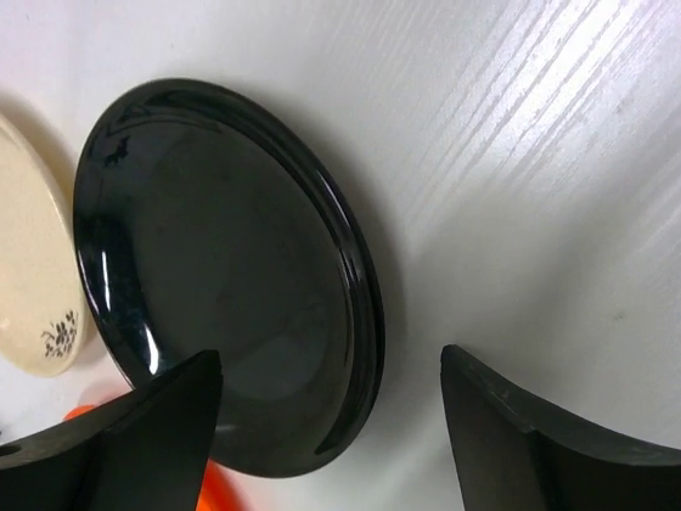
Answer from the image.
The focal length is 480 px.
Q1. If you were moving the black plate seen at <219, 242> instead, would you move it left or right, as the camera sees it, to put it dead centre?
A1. right

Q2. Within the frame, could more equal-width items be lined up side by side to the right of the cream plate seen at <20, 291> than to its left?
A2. yes

